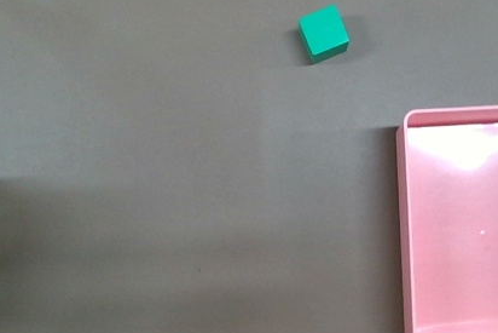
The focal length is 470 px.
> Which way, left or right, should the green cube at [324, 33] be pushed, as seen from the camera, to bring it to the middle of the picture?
Left
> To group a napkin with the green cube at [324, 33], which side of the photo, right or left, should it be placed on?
Right
